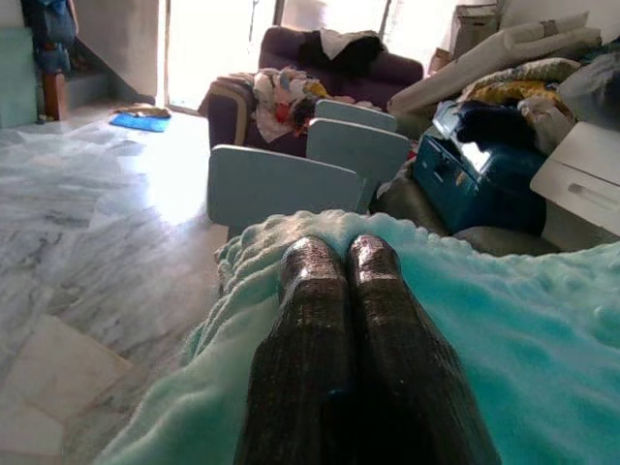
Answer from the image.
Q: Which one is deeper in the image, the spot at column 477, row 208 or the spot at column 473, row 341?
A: the spot at column 477, row 208
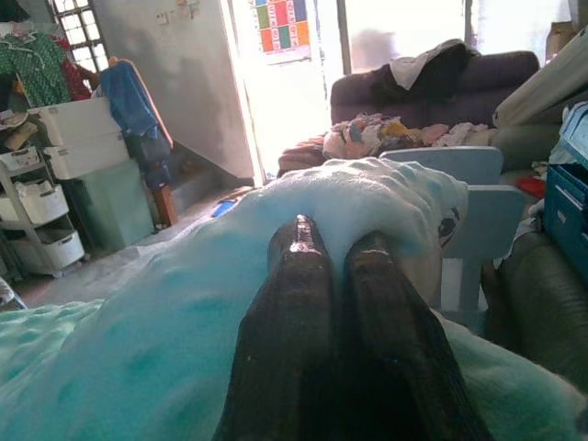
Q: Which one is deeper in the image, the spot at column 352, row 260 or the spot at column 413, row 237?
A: the spot at column 413, row 237
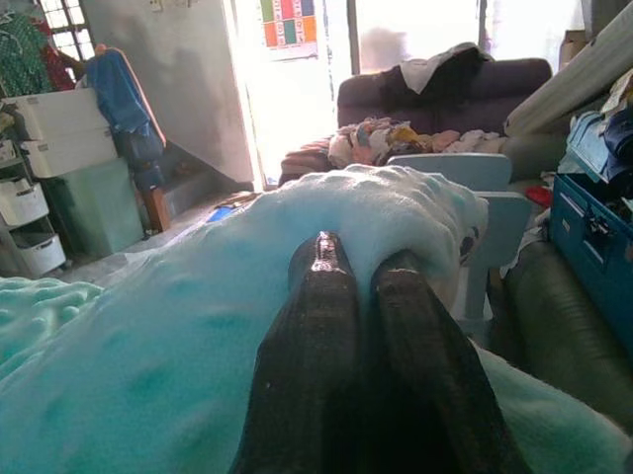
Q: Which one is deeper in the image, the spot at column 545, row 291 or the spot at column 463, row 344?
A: the spot at column 545, row 291
